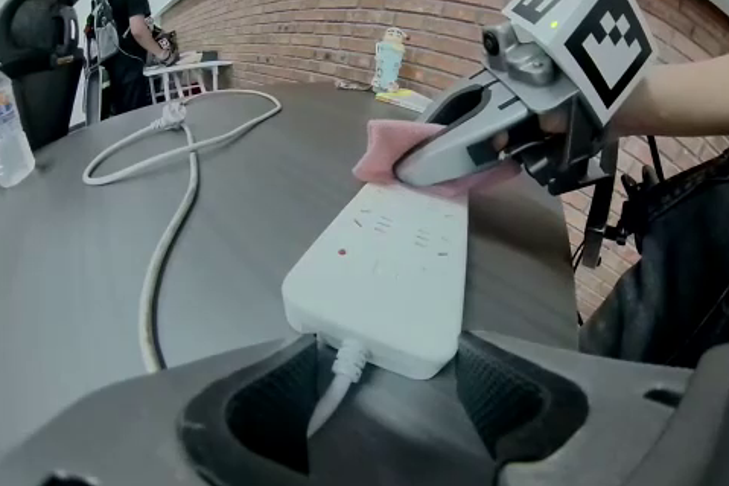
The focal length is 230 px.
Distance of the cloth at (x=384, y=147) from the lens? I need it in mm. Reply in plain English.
The camera is separated from the cloth at (x=384, y=147) by 162 mm.
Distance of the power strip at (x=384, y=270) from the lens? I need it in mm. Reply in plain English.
The camera is separated from the power strip at (x=384, y=270) by 114 mm.
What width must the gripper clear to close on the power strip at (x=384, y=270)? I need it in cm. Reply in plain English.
The span of the power strip at (x=384, y=270) from edge to edge is 8.4 cm.
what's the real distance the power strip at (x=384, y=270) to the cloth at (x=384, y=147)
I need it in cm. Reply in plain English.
The actual distance between the power strip at (x=384, y=270) and the cloth at (x=384, y=147) is close to 9.3 cm.
